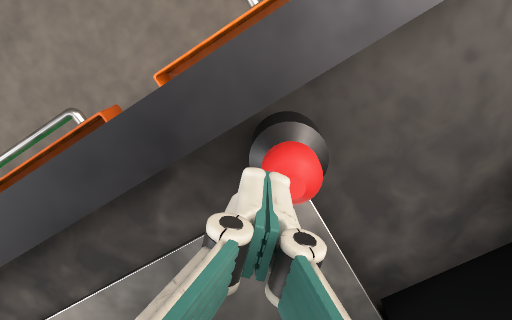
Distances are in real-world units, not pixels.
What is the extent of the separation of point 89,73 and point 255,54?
3.620ft

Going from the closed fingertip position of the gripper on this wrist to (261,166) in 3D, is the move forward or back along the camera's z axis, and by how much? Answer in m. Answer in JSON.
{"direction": "forward", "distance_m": 0.083}

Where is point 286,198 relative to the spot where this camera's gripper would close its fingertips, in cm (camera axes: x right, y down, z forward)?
(1.1, -0.4, -1.6)

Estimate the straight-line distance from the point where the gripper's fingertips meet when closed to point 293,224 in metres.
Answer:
0.038

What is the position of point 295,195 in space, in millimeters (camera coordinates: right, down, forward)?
(26, 23, 229)

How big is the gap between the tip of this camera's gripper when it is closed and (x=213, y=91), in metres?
0.101

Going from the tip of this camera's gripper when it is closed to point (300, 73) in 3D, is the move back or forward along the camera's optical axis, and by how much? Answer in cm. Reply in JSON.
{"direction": "forward", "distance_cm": 6.1}

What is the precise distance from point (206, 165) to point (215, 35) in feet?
2.113

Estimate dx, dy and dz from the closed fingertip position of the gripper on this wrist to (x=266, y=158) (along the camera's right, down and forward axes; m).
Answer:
(0.005, -0.023, 0.074)

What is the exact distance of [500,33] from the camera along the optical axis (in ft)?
0.903

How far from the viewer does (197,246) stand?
341mm

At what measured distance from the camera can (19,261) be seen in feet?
1.197

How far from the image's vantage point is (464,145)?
308 mm

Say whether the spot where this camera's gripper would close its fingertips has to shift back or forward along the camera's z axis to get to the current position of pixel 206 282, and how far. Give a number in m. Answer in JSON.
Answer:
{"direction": "back", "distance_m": 0.078}

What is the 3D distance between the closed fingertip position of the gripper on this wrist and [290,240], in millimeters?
51

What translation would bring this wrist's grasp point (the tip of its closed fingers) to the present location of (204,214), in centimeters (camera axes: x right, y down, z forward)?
(-5.3, 3.2, 16.8)

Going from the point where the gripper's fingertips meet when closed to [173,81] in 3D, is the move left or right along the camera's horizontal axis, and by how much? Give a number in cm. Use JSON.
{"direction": "left", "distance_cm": 5.9}

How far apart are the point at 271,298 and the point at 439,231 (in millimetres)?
275

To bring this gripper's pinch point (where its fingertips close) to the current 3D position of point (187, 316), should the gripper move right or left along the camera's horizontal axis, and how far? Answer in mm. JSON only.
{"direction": "left", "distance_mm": 19}

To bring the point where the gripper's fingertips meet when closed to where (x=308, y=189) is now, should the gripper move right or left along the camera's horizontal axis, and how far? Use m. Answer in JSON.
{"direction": "right", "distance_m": 0.033}
